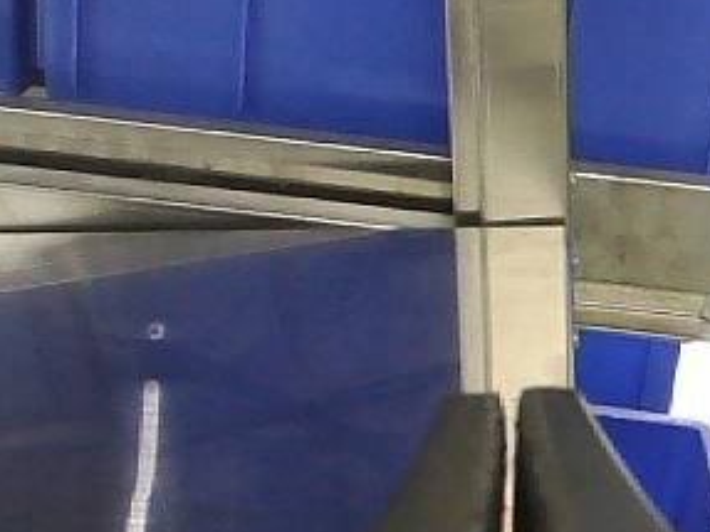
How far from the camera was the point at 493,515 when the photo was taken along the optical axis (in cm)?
9.9

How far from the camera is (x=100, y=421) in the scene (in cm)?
48.8

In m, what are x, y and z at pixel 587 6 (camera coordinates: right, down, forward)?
(0.136, -0.152, 0.698)

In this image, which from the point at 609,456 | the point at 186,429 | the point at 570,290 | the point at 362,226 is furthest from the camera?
the point at 362,226

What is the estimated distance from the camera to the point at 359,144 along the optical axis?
0.704 metres

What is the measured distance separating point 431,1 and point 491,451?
62.0 cm

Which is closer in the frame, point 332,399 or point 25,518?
point 25,518

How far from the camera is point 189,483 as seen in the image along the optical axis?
443mm

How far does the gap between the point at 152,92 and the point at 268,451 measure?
355 millimetres

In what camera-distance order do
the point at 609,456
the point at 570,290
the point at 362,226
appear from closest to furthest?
the point at 609,456 → the point at 570,290 → the point at 362,226

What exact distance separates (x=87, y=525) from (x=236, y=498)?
0.048 metres

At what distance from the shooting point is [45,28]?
746 millimetres

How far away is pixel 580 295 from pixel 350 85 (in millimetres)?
190

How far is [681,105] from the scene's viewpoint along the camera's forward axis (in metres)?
0.719

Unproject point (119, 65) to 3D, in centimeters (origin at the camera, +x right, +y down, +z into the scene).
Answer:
(-14.0, -12.1, 74.9)

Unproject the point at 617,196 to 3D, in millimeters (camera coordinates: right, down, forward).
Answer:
(153, -40, 704)

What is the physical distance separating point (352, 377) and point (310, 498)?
0.086 meters

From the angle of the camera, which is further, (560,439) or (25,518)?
(25,518)

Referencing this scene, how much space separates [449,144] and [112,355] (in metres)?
0.272

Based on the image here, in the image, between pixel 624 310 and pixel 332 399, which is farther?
pixel 624 310

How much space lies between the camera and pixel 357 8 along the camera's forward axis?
71.3 centimetres

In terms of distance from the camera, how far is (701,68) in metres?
0.709

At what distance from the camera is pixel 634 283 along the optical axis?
0.723 meters
